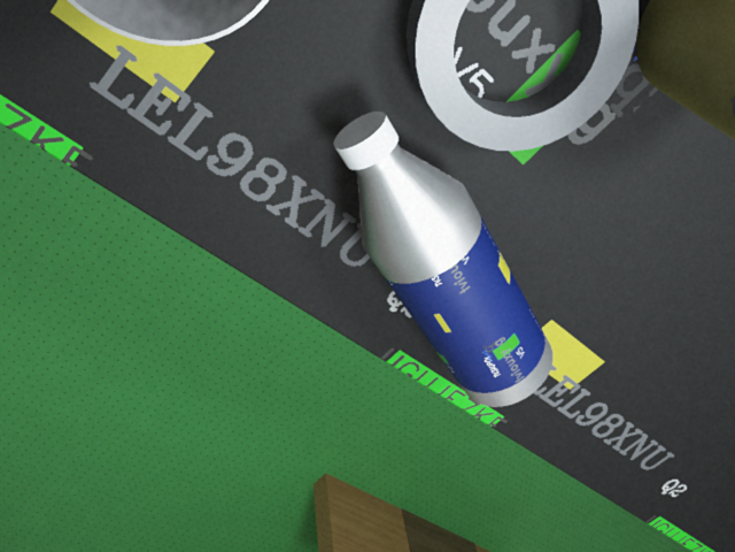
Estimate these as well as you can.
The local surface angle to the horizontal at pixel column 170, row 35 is 88 deg.
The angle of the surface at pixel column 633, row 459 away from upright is 90 deg.
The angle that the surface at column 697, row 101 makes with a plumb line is 1 deg.
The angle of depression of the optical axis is 55 deg.
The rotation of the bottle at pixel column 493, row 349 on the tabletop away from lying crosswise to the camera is 60 deg.
